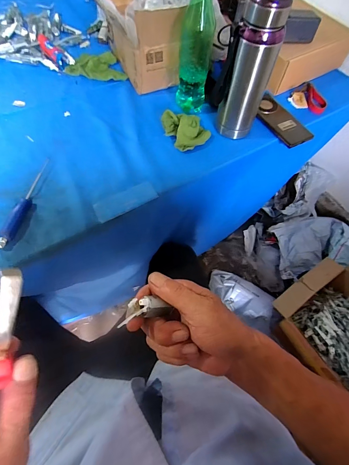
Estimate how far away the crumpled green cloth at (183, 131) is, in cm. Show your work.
Edges: (167, 109), (196, 147)
Physical span across the line of sight ≈ 9.9 cm
Span in pixels = √((196 − 167)² + (147 − 109)²) = 48 px
Focal length ≈ 270 px
Depth = focal length × physical span / span in pixels = 270 × 9.9 / 48 = 55.7 cm
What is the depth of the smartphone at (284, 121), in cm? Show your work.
Edges: (263, 95), (311, 139)
Physical span across the line of sight ≈ 14.6 cm
Span in pixels = √((311 − 263)² + (139 − 95)²) = 65 px
Depth = focal length × physical span / span in pixels = 270 × 14.6 / 65 = 60.6 cm
